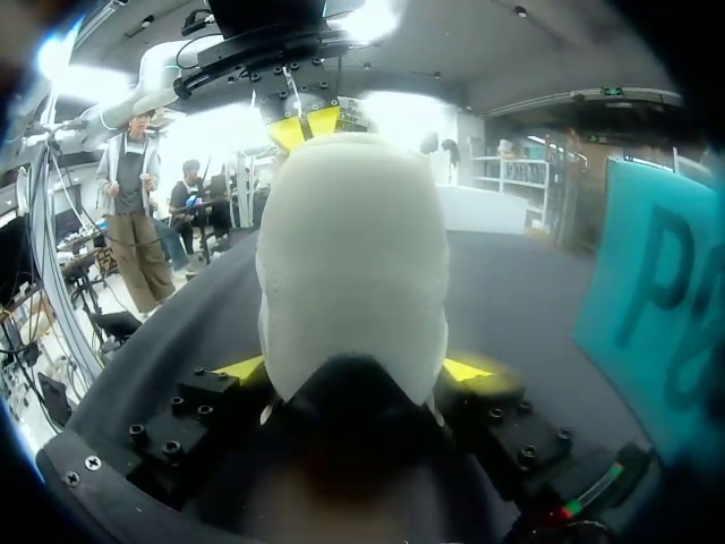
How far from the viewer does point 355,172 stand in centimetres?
6.1

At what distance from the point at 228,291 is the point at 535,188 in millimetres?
3977

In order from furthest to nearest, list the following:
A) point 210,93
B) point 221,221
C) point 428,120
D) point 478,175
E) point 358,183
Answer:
point 478,175 → point 428,120 → point 210,93 → point 221,221 → point 358,183

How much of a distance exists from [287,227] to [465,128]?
567.6 cm

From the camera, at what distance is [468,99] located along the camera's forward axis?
147.79 inches

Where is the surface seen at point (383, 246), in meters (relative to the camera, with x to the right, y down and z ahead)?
(0.008, -0.008, 0.065)

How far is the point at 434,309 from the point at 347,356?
0.098ft

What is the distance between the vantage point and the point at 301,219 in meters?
0.06

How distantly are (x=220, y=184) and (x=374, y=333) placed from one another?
8.943 feet

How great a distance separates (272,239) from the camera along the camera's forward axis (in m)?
0.07

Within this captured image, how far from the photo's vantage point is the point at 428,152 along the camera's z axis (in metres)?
4.20

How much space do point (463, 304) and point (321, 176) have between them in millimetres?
194

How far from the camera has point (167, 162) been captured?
292.7 cm

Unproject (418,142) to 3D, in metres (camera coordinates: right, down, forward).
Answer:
(1.291, -2.677, 4.177)

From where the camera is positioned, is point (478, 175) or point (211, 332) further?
point (478, 175)

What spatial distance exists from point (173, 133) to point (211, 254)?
3.22 metres

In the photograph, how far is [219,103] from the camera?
9.382ft

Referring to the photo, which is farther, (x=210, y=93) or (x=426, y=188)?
(x=210, y=93)

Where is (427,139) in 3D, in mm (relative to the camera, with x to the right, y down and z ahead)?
(1474, -2723, 4119)

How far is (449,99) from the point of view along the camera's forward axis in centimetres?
376.5

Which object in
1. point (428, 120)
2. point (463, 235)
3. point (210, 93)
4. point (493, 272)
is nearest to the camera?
point (493, 272)

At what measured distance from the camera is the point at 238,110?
297.5 cm

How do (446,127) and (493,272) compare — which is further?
(446,127)
